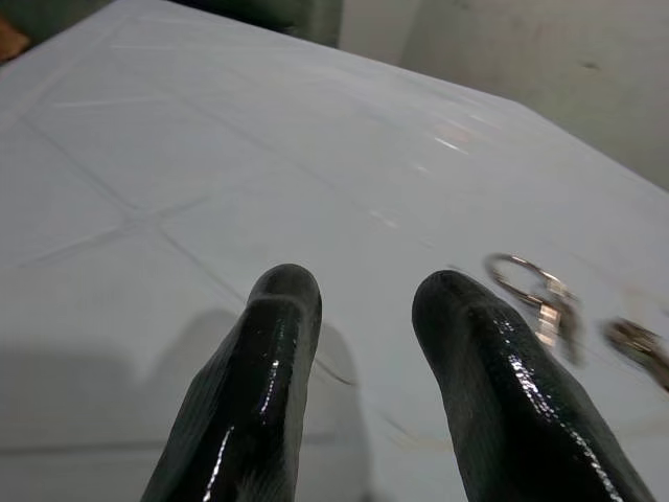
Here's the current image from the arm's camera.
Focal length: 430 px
Camera-to-spot at pixel 356,379 range? I need it in mm. Answer: 137mm.
How far off is the spot at pixel 69,460 from whoever took this picture? I need it in mm. Answer: 91mm.
How much distance separates the camera from the spot at pixel 477,341? I need it in mm. Answer: 72mm.
What's the camera depth reading for the spot at pixel 379,482? I need it in mm. Answer: 110mm.
